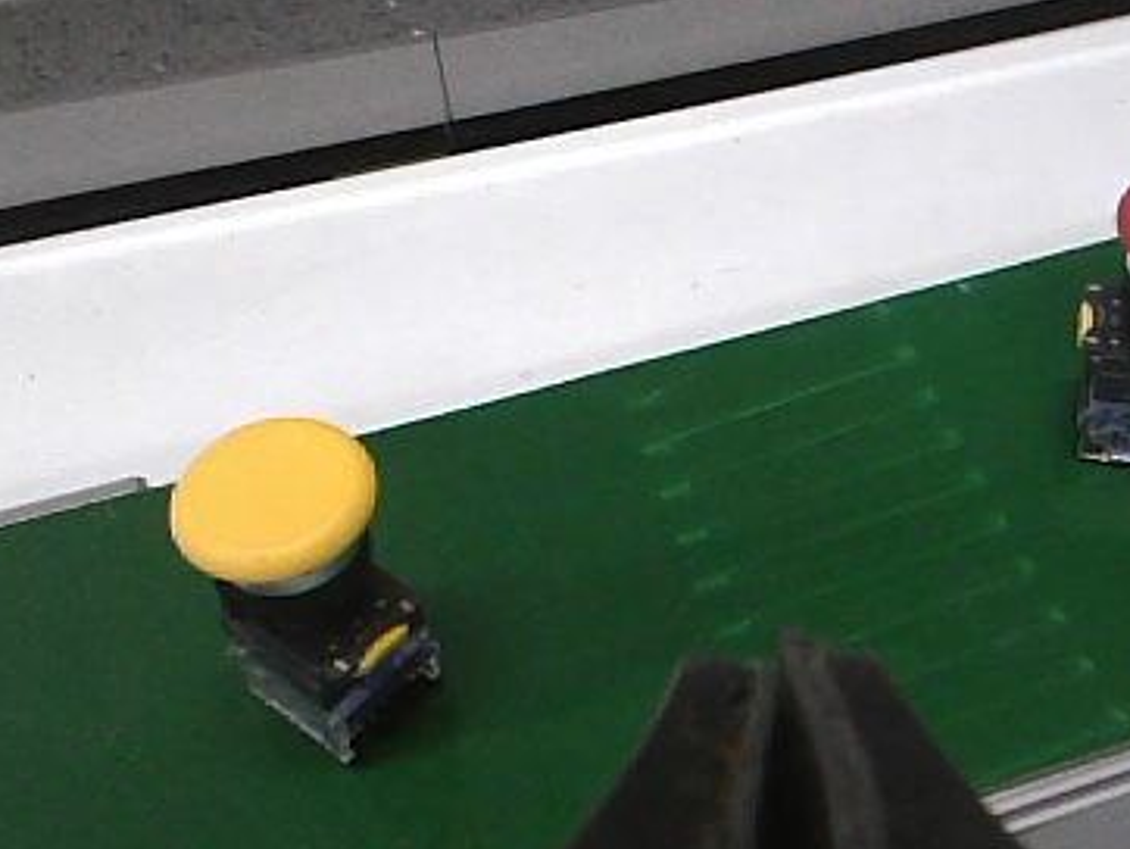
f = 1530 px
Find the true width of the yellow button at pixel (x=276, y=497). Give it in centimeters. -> About 3.8 cm, judging by the image.
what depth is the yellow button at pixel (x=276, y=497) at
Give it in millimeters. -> The camera is 297 mm from the yellow button at pixel (x=276, y=497).
